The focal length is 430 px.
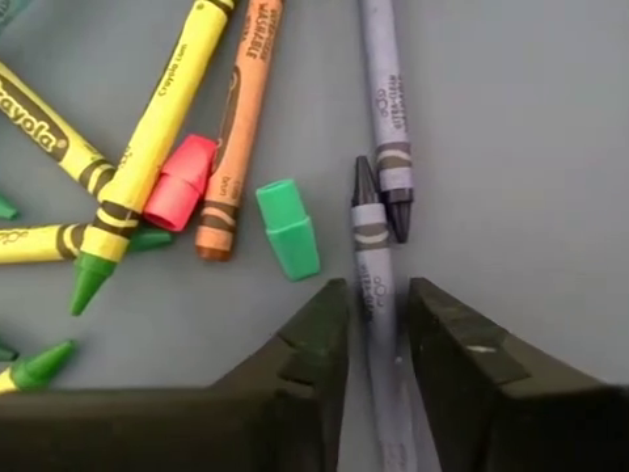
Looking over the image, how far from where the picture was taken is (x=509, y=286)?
10.9cm

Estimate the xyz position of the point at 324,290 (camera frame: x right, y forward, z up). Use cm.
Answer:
(0.2, 9.8, -1.2)

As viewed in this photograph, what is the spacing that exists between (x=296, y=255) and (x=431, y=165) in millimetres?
42

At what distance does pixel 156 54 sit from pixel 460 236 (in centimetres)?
9.1

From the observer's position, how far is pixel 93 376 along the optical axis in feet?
0.35

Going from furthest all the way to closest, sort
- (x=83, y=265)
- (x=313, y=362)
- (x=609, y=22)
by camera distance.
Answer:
(x=609, y=22) → (x=83, y=265) → (x=313, y=362)

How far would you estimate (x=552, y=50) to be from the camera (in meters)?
0.11

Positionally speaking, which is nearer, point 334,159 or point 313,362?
point 313,362

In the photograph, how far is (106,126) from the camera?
0.11 m

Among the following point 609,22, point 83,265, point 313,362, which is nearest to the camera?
point 313,362

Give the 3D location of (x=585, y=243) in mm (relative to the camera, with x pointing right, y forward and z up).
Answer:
(72, 110, -2)

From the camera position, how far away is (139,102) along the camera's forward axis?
4.36 inches

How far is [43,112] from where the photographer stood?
0.10 m

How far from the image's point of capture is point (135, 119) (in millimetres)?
110

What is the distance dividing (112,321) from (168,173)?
4.0cm

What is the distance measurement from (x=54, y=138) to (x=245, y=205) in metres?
0.05

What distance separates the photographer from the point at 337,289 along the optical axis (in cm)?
9.9

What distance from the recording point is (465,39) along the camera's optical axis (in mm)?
113

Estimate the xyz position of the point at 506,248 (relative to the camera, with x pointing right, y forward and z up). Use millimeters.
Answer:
(50, 109, -3)

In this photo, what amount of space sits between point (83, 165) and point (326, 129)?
0.06m

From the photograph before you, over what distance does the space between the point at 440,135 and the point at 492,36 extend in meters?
0.03

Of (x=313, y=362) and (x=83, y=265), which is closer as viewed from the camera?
(x=313, y=362)

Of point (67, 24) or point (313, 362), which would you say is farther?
point (67, 24)
